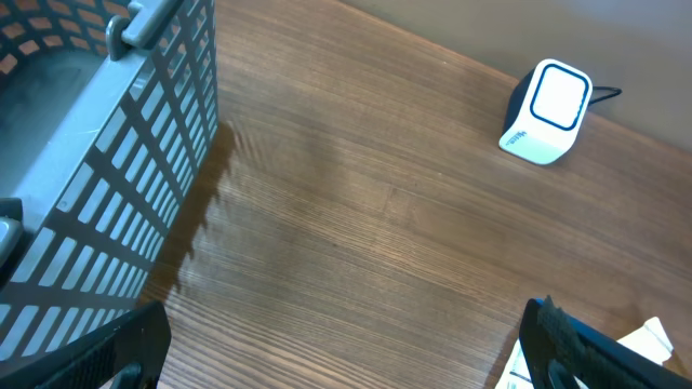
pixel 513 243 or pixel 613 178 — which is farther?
pixel 613 178

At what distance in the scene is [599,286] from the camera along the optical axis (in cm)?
48.3

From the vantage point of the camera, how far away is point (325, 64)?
0.525 metres

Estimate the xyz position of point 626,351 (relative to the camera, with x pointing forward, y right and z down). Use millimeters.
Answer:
(66, 53, 30)

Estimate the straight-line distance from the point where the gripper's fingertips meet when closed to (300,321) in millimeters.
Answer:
324

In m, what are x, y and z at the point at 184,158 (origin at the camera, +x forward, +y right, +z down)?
(0.329, -0.153, -0.035)

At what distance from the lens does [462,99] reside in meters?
0.552

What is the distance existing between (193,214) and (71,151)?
278 millimetres

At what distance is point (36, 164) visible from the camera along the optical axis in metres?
0.141

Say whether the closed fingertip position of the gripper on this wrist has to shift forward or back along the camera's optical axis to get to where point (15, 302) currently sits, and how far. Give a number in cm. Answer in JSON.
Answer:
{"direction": "forward", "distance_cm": 6.8}

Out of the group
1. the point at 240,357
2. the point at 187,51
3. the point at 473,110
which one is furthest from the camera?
the point at 473,110

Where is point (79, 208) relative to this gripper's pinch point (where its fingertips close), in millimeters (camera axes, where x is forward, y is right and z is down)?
(92, -143, -27)

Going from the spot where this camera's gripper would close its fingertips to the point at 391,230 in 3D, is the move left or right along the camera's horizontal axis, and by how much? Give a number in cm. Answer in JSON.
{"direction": "right", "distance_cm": 5.9}

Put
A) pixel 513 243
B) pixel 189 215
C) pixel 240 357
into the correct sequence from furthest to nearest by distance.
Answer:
pixel 513 243, pixel 189 215, pixel 240 357

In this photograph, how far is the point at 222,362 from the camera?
36.8cm

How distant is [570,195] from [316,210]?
0.388 metres

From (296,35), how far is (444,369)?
503 mm

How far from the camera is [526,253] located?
48.0cm

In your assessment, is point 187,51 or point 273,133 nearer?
point 187,51

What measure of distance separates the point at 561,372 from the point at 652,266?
59.3cm

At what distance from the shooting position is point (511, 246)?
1.572 feet

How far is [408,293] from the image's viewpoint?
430 millimetres

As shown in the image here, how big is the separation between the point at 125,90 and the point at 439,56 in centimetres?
51.7

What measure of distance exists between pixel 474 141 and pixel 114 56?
1.556 ft

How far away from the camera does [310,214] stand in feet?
1.448

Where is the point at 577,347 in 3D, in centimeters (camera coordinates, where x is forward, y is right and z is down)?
(7.2, 4.8, 3.2)

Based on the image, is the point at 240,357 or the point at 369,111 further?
the point at 369,111
